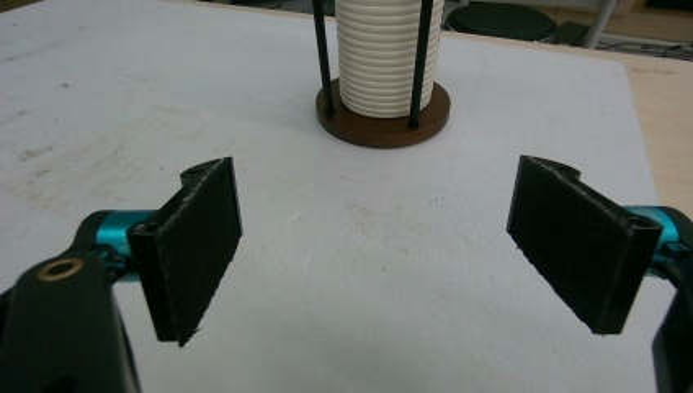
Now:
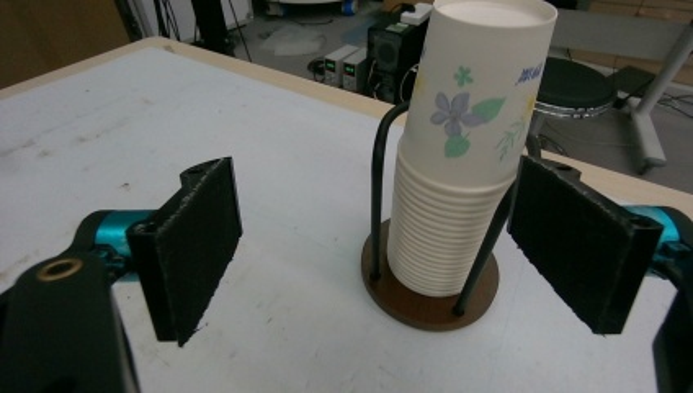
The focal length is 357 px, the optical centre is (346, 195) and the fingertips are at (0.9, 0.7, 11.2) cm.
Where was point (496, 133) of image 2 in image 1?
out of view
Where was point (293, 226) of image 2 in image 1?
[245, 96]
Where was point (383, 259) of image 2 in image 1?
[336, 100]
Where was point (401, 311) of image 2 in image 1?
[357, 133]
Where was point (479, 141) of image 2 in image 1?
out of view
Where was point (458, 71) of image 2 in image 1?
out of view
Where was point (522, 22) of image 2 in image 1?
out of view
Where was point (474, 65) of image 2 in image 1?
out of view
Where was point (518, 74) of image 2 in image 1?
out of view
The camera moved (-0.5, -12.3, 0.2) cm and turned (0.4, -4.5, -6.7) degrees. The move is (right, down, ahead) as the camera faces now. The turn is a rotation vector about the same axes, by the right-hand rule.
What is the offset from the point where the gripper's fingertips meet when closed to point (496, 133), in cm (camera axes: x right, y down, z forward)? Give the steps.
In image 1: out of view, so can't triangulate
Depth ≈ 16.6 cm
Right of the camera = (x − centre x) × depth ÷ focal length = (496 − 346) × 16.6 ÷ 357 = 7.0 cm
Down from the camera = (y − centre y) × depth ÷ focal length = (133 − 195) × 16.6 ÷ 357 = -2.9 cm
From the fingertips = (right, down, depth) − fingertips = (7.0, -2.9, 16.6) − (0.9, 0.7, 11.2) = (6.1, -3.6, 5.4) cm
Between the fingers? no
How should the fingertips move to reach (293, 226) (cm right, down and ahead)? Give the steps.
In image 1: (245, 96)
Lens distortion: small
Without the rotation = (245, 96) rotated by (-0.4, 4.5, 6.7) degrees = (287, 91)
Parallax in y = 91 − 226 = -135 px
Pixels from centre = 91 − 195 = -104 px
Depth = (focal length × move down − pixels from centre × move ahead) ÷ parallax = (357 × (-12.3) − (-104) × 0.2) ÷ (-135) = (-4391.1 − (-20.8)) ÷ (-135) = -4370.3 ÷ (-135) = 32.4 cm
Right of the camera = (x − centre x) × depth ÷ focal length = (293 − 346) × 32.4 ÷ 357 = -4.8 cm
Down from the camera = (y − centre y) × depth ÷ focal length = (226 − 195) × 32.4 ÷ 357 = 2.8 cm
From the fingertips = (right, down, depth) − fingertips = (-4.8, 2.8, 32.4) − (0.9, 0.7, 11.2) = (-5.7, 2.1, 21.2) cm
Between the fingers? no
